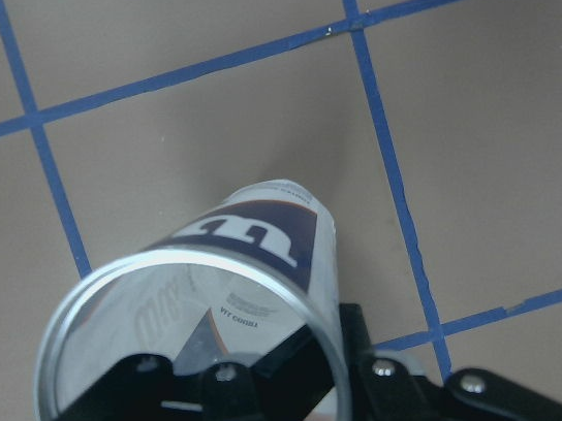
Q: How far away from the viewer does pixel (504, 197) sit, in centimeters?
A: about 32.9 centimeters
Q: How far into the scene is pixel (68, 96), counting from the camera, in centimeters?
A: about 33.4 centimeters
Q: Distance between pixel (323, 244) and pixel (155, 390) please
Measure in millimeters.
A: about 104 millimeters
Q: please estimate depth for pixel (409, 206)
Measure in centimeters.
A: about 33.2 centimeters
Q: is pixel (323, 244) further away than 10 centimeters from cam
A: yes
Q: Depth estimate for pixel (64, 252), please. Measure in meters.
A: about 0.338 meters
